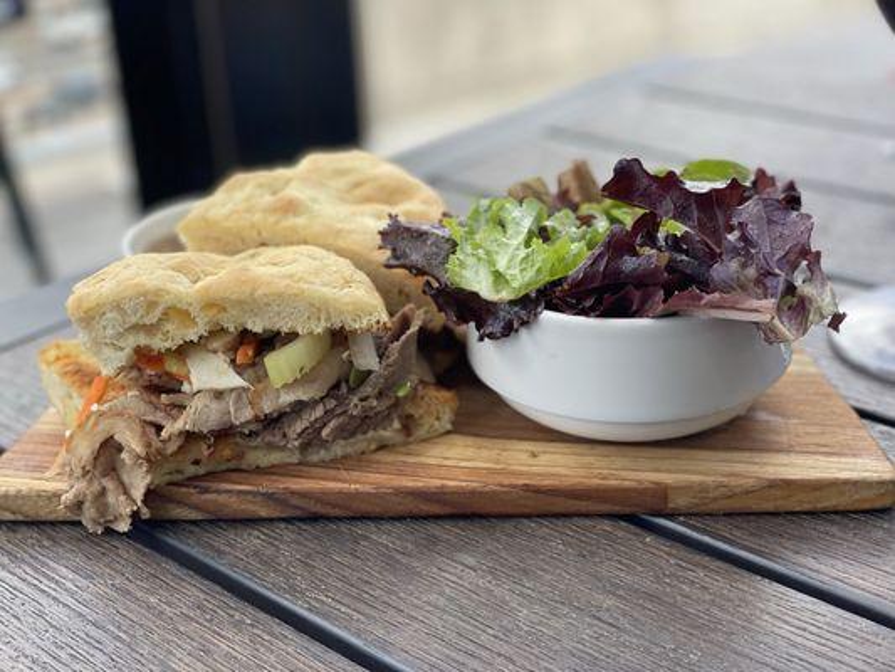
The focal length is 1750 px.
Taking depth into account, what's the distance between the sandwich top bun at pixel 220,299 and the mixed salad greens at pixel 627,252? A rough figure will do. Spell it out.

Fourteen centimetres

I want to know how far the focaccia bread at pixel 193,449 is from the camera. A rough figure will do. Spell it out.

Fifty-nine centimetres

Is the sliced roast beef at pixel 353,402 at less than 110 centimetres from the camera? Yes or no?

Yes

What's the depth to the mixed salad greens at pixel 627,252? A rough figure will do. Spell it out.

Fifty-seven centimetres

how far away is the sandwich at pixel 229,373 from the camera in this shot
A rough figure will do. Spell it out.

Fifty-nine centimetres

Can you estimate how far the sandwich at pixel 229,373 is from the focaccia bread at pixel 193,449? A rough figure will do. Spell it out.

Three centimetres

